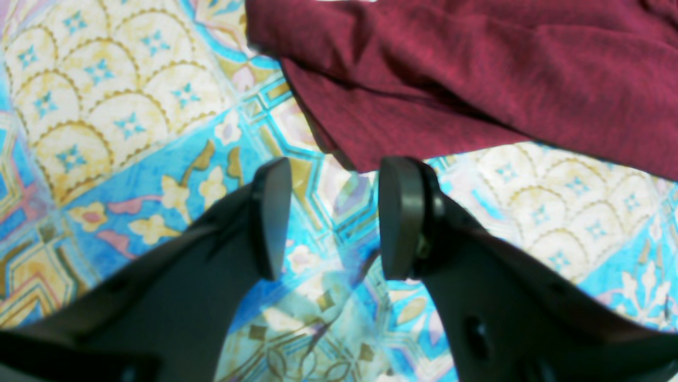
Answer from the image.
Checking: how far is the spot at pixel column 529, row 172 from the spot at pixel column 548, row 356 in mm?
128 mm.
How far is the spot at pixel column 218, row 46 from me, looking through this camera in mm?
139 mm.
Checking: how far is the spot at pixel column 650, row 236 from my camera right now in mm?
161 mm.
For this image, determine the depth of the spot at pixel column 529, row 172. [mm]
154 mm.
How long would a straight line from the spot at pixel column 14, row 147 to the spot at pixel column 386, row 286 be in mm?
182 mm.
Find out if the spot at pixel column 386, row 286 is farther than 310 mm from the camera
No.
